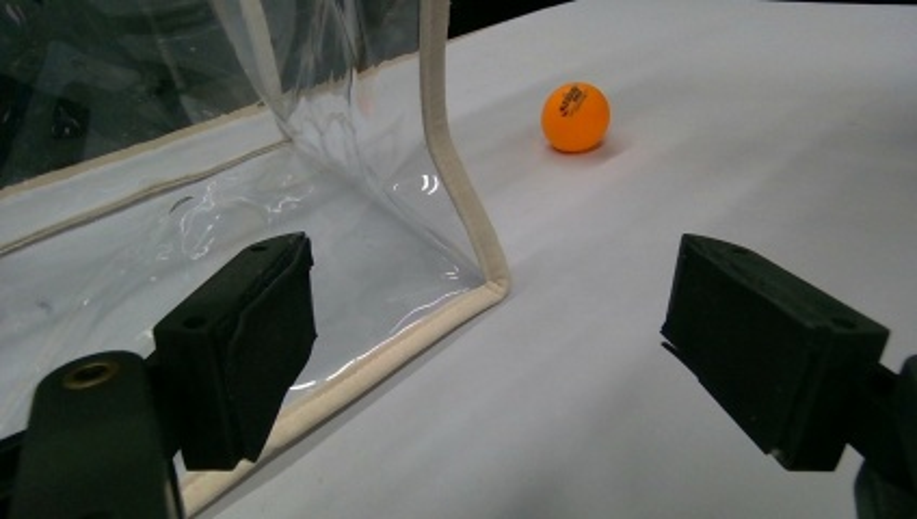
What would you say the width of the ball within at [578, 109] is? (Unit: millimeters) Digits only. 40
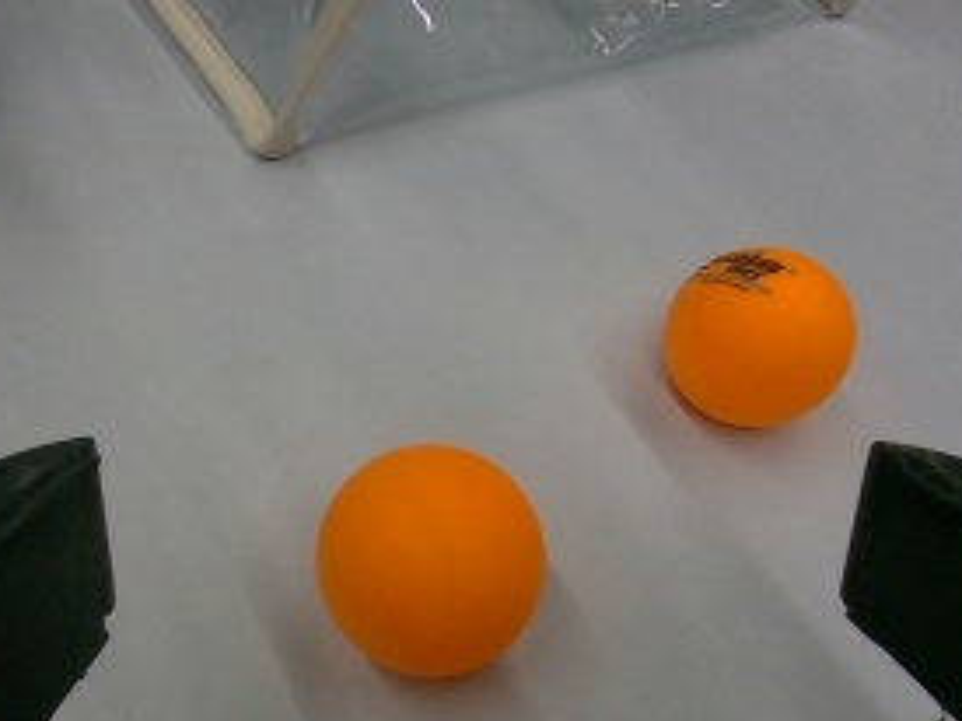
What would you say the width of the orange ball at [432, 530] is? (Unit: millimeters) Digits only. 37
